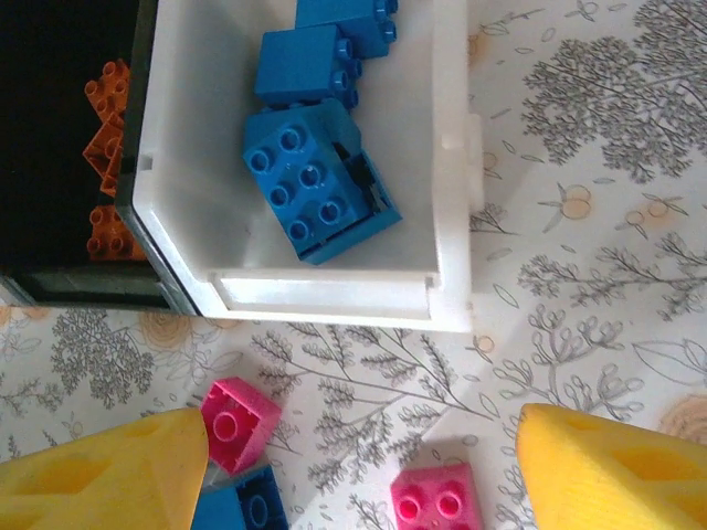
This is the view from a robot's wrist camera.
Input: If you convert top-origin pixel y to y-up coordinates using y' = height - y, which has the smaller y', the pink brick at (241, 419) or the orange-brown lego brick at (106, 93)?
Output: The pink brick
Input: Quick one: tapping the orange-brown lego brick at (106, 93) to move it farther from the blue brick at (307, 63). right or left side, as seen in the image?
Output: Right
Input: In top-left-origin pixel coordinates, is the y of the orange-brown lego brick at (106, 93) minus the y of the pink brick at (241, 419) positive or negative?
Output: Negative
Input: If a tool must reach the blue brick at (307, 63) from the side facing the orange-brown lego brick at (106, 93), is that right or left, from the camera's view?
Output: Left
